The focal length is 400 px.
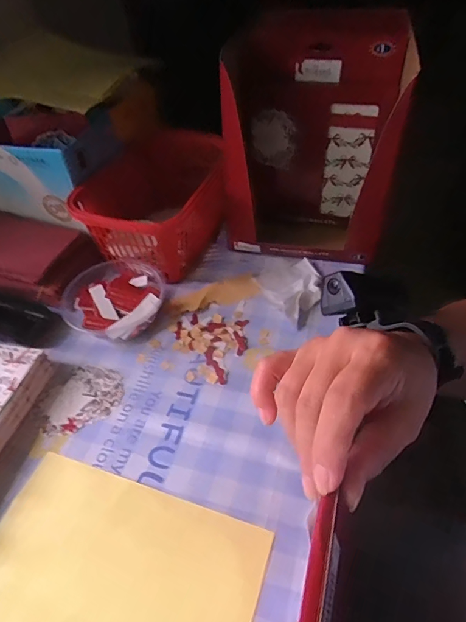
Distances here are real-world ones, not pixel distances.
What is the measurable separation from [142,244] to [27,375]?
0.18 m

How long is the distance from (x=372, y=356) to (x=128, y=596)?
0.876ft

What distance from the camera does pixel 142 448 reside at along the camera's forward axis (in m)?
0.39

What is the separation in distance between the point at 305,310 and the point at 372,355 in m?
0.28

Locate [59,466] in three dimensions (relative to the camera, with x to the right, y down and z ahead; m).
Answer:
(-0.158, 0.141, 0.385)

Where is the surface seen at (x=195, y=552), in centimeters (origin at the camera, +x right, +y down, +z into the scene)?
(-2.9, 19.1, 33.4)

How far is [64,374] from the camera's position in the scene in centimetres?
45.0

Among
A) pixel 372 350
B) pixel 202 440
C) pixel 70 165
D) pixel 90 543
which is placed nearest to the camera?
pixel 372 350

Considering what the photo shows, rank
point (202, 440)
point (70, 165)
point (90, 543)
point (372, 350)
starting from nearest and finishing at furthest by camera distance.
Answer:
point (372, 350)
point (90, 543)
point (202, 440)
point (70, 165)

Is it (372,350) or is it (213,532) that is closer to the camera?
(372,350)

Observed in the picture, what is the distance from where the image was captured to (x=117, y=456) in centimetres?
38.9

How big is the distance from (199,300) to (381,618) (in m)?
0.36

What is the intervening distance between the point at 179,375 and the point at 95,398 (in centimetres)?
8.7

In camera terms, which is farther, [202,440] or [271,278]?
[271,278]

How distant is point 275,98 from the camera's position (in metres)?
0.49

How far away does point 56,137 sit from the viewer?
486 millimetres

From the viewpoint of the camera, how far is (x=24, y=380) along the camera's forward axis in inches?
16.24

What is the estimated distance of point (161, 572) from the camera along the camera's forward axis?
0.33 meters

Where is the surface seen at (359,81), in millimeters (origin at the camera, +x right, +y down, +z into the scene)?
(148, -268, 455)

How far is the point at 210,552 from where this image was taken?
33.3 cm

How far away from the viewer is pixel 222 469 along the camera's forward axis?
0.37m

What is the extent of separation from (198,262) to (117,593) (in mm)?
365

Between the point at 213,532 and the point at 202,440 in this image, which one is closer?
the point at 213,532
